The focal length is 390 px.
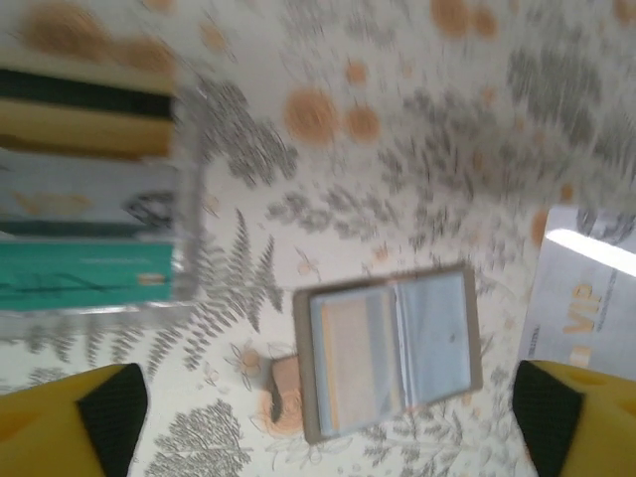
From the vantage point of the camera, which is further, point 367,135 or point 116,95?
point 367,135

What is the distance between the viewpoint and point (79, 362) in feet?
0.669

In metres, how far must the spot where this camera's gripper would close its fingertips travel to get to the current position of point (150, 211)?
0.132

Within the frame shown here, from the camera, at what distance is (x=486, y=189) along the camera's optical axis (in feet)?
1.123

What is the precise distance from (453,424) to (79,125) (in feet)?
1.084

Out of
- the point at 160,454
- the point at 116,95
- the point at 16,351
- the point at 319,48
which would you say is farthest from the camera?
the point at 319,48

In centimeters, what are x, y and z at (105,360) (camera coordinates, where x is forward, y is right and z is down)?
(20.9, -11.8, 6.6)

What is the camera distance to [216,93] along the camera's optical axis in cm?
24.1

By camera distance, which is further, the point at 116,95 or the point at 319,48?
the point at 319,48

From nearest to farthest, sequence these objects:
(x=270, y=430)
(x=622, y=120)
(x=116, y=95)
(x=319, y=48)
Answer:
(x=116, y=95) < (x=270, y=430) < (x=319, y=48) < (x=622, y=120)

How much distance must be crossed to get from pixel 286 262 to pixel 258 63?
13.3cm

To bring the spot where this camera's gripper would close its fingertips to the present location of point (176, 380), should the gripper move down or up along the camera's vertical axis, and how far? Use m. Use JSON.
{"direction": "down", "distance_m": 0.048}

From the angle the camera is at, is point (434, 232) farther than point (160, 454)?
Yes

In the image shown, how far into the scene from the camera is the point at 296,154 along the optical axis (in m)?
0.263

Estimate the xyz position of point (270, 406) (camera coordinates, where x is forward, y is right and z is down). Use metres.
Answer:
(0.249, -0.033, 0.109)

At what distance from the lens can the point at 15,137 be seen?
0.516 ft

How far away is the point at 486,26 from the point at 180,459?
418 mm

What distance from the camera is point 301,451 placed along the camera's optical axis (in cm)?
25.7

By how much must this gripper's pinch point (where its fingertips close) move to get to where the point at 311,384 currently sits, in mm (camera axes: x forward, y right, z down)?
(163, -8, 62)

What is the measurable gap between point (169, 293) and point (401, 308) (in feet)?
0.556

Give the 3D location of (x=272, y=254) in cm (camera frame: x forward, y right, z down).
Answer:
(25.4, -3.2, 1.0)

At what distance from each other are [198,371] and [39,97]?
0.528 ft

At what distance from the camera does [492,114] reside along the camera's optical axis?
13.76 inches

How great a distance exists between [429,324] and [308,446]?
0.128 m

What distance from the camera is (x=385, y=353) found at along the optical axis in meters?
0.283

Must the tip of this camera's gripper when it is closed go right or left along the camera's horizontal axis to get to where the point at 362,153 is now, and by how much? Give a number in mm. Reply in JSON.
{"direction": "right", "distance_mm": 28}

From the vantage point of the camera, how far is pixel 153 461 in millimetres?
218
